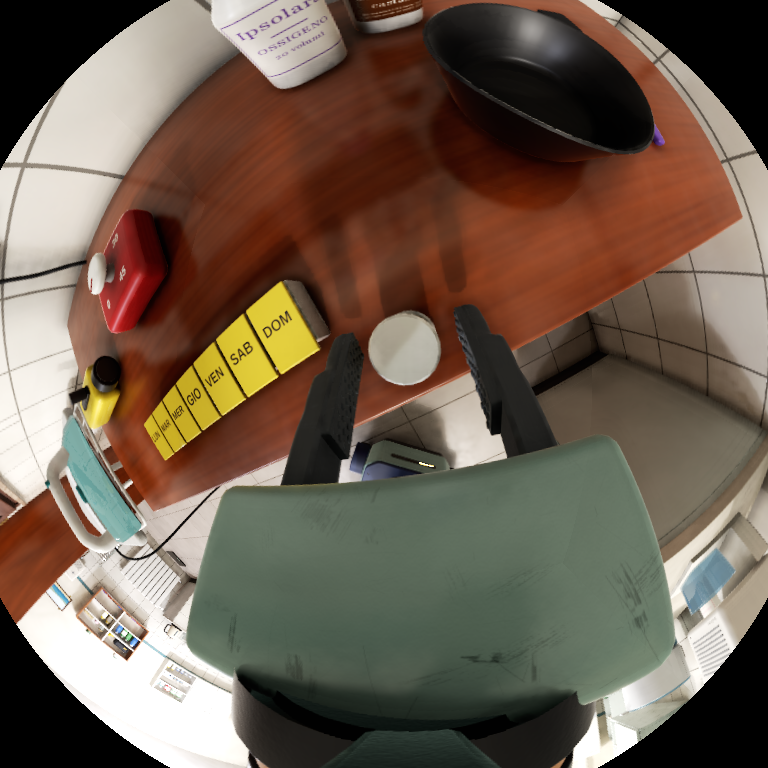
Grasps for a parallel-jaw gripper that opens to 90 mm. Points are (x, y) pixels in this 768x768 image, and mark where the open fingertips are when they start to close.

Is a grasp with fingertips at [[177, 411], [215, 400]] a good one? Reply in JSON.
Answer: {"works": false, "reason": "too_narrow"}

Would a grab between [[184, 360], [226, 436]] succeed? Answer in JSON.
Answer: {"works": true}

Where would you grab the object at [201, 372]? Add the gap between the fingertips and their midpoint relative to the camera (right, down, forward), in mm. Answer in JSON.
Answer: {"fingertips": [[193, 354], [235, 426]], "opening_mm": 63, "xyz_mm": [-126, 5, 168]}

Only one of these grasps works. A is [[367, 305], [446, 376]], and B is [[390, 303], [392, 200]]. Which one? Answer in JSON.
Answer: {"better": "A", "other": "finger_hits_object"}

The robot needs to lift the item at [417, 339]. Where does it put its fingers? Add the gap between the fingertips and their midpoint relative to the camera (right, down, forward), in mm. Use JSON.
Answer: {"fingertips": [[363, 319], [455, 360]], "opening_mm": 50, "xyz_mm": [12, -22, 128]}

